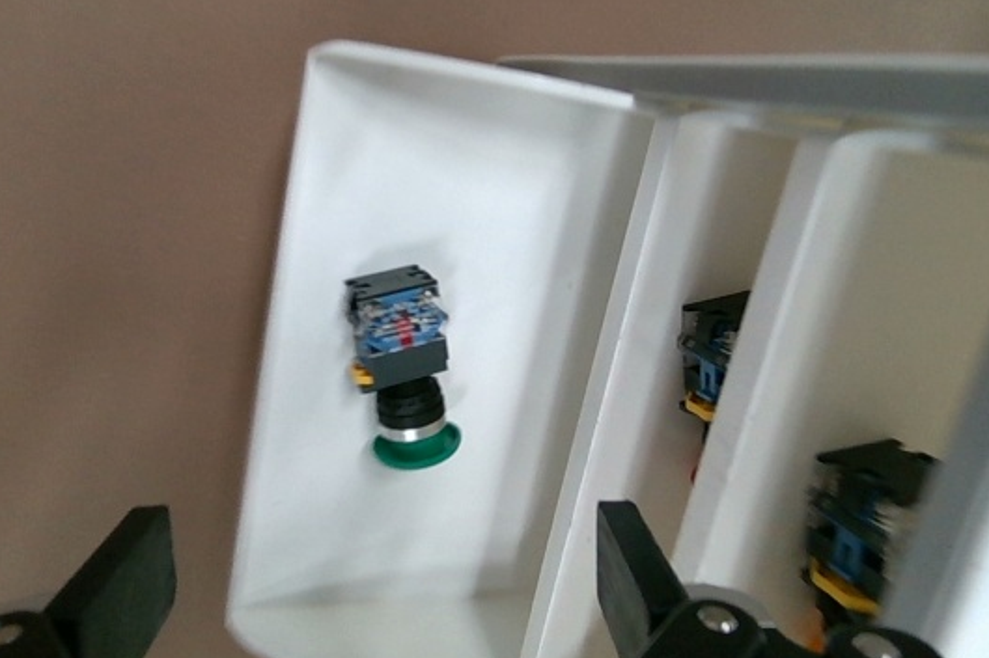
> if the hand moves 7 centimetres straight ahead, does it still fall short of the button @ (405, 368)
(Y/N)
Y.
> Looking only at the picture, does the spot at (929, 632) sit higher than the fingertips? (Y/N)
N.
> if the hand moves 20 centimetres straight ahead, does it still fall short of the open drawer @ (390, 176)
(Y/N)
N.
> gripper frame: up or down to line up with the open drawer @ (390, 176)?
Up.
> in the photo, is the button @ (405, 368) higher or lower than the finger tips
Higher.
